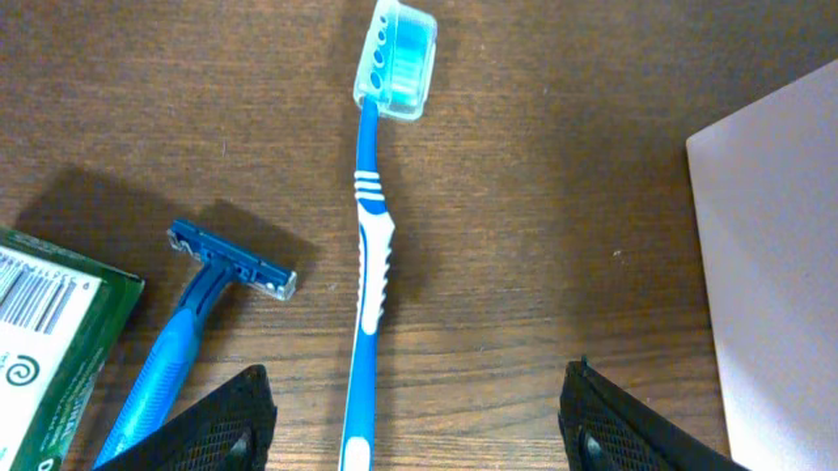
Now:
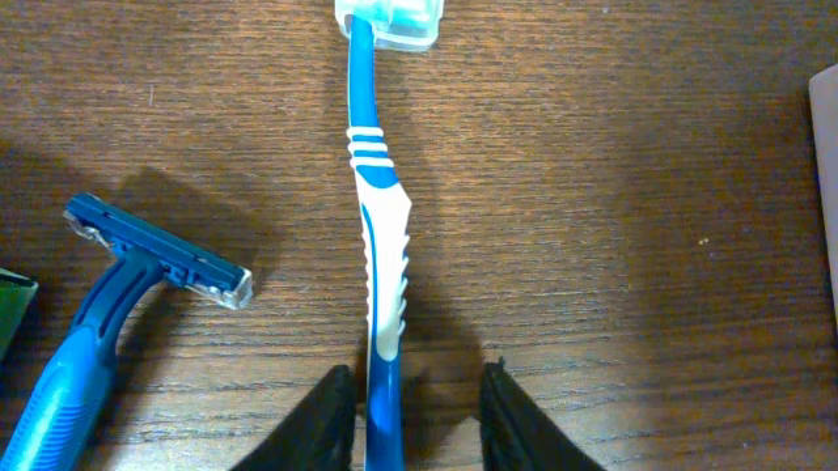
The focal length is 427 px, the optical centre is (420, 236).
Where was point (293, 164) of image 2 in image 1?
[325, 197]
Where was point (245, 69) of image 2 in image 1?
[290, 131]
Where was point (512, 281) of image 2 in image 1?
[481, 281]
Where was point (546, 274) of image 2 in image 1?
[505, 276]
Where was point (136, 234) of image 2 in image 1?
[218, 246]
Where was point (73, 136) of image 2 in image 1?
[168, 177]
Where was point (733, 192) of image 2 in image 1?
[637, 218]
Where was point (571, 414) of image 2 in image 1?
[523, 377]
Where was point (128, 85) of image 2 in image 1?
[208, 141]
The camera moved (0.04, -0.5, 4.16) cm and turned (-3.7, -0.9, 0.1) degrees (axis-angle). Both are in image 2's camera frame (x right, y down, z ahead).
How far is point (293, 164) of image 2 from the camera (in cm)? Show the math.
Match in image 1: (325, 197)
Lens distortion: small
Corrected for the turn = (325, 197) rotated by (3.7, 0.9, -0.1) degrees = (331, 169)
Disparity in x = 331 - 293 = 38 px
Pixels from centre = 331 - 420 = -89 px
Depth = (focal length · move right - pixels from centre · move ahead) / disparity = (427 · 0.04 - (-89) · 4.16) / 38 = (17.08 - (-370.24)) / 38 = 387.32 / 38 = 10.2 cm
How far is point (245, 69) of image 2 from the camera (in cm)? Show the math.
Match in image 1: (290, 131)
Lens distortion: small
Corrected for the turn = (290, 131) rotated by (3.7, 0.9, -0.1) degrees = (295, 102)
Disparity in x = 295 - 245 = 50 px
Pixels from centre = 295 - 420 = -125 px
Depth = (focal length · move right - pixels from centre · move ahead) / disparity = (427 · 0.04 - (-125) · 4.16) / 50 = (17.08 - (-520)) / 50 = 537.08 / 50 = 10.7 cm
